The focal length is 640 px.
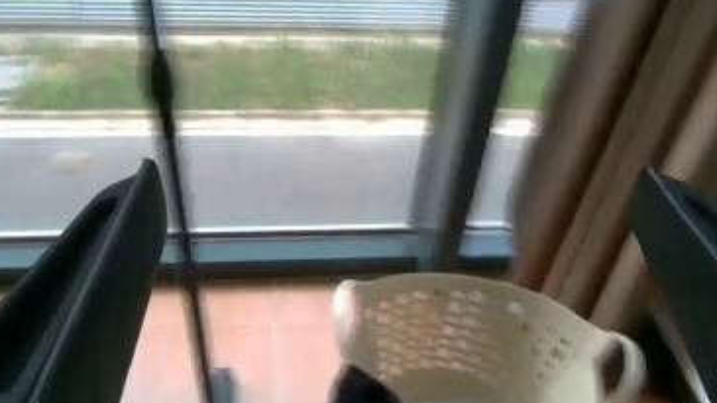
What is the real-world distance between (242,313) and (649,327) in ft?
2.910

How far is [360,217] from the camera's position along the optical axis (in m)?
1.613

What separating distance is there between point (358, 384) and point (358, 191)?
703 millimetres

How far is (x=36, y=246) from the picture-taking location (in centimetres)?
142.6

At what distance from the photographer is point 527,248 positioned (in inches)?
55.20

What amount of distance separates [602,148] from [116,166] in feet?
3.364

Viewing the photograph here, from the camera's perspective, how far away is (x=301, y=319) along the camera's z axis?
1.404m

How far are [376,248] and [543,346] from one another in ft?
1.688

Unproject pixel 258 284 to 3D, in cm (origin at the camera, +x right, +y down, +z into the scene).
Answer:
(-23.1, 19.0, 146.2)

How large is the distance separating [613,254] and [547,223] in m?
0.146

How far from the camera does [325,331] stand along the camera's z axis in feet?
4.573

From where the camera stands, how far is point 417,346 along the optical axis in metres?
1.244

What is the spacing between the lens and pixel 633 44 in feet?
3.590

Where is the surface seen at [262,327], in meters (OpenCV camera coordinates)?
(-0.209, 0.272, 1.370)

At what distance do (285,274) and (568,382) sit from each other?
68.4 centimetres

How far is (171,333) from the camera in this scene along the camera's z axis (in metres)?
1.323

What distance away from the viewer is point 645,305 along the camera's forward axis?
1.285 metres

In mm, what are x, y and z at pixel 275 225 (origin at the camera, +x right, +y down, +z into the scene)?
(-206, 59, 1591)
